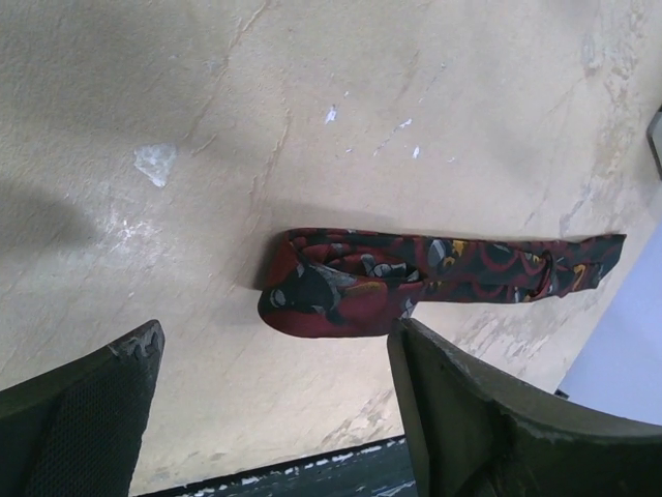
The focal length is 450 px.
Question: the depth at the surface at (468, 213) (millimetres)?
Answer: 328

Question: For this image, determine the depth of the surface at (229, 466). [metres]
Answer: 0.276

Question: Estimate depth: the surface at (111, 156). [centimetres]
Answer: 15.4

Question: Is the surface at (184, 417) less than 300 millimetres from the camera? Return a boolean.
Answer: True

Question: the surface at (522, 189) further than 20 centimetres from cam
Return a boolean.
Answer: True

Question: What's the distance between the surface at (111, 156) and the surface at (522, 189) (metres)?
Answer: 0.314

